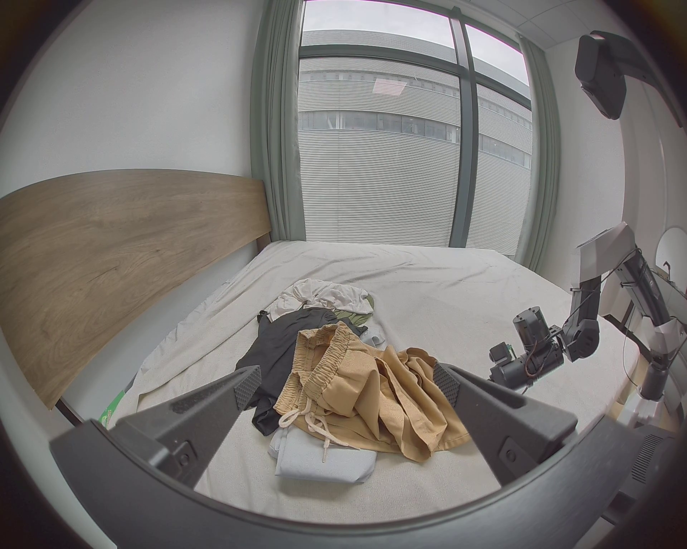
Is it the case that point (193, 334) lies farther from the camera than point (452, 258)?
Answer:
no
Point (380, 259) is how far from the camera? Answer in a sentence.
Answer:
The estimated depth of point (380, 259) from the camera is 104.9cm.
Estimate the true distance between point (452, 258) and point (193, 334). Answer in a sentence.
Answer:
Between point (452, 258) and point (193, 334), the distance is 137.8cm.
